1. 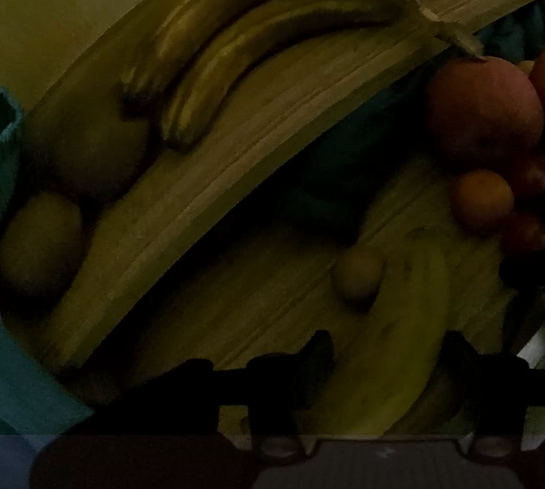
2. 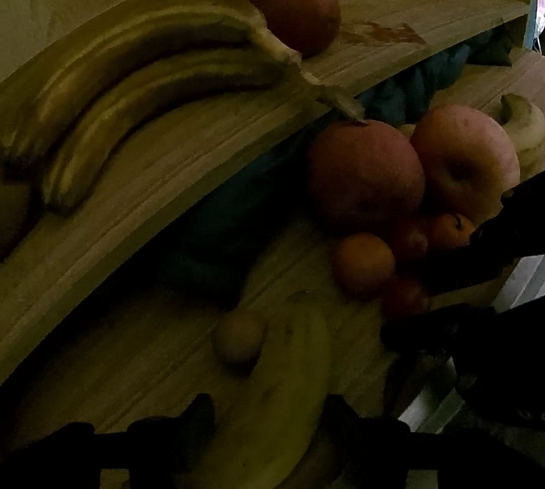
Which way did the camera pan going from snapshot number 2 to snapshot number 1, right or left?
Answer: Left
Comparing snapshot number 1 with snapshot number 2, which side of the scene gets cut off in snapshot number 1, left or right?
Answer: Right
